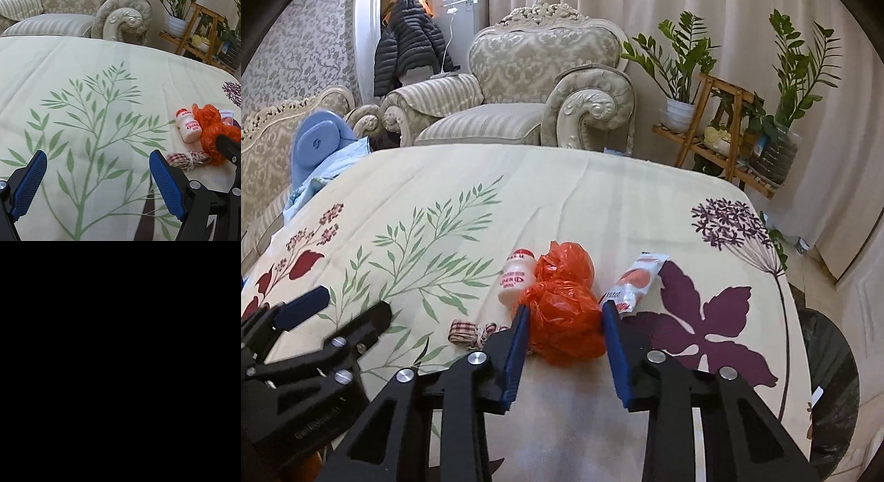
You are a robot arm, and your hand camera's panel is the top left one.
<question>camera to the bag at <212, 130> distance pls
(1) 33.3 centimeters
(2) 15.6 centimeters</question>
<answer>2</answer>
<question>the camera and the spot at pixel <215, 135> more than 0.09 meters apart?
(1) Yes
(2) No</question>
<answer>1</answer>
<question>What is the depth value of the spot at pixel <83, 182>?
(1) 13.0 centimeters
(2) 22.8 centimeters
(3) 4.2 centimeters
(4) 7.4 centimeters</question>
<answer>1</answer>
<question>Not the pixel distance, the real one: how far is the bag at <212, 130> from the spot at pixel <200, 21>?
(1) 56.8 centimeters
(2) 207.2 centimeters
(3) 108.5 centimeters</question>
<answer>3</answer>
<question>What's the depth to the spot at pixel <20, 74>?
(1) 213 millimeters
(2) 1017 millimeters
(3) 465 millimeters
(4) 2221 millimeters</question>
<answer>1</answer>
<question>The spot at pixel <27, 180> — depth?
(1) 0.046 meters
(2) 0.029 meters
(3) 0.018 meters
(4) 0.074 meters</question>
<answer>4</answer>
